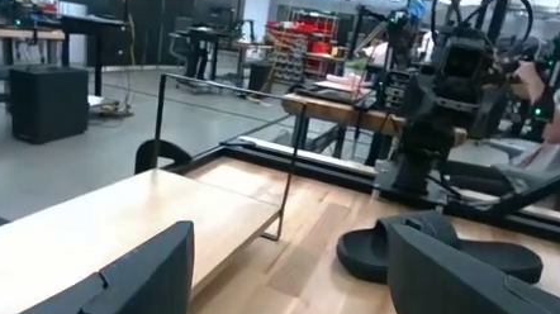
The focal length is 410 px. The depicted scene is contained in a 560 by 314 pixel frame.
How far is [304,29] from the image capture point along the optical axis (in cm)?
508.2

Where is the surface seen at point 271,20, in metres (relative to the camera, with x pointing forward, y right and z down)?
(5.282, -0.114, -1.730)

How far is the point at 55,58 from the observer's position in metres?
3.771

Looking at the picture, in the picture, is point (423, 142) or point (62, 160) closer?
point (423, 142)

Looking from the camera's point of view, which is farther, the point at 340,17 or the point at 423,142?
the point at 340,17

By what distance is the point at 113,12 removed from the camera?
14.341 ft

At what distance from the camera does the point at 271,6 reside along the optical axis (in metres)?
5.278

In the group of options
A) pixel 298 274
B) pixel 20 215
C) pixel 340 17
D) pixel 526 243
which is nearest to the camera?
pixel 298 274

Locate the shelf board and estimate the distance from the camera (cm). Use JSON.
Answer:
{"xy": [105, 244], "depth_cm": 39.2}

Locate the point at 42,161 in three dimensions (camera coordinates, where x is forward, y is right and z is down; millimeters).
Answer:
(2985, -1789, 33)

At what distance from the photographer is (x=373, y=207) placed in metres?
0.721

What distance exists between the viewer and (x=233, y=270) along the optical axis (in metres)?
0.461

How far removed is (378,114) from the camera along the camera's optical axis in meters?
1.751

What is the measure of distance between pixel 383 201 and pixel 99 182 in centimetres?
250.3

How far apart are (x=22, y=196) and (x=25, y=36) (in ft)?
5.358

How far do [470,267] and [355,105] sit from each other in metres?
1.763

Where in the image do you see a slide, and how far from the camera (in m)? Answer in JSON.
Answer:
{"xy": [366, 257], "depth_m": 0.492}

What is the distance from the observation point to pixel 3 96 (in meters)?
3.394

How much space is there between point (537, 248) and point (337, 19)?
480.0 centimetres
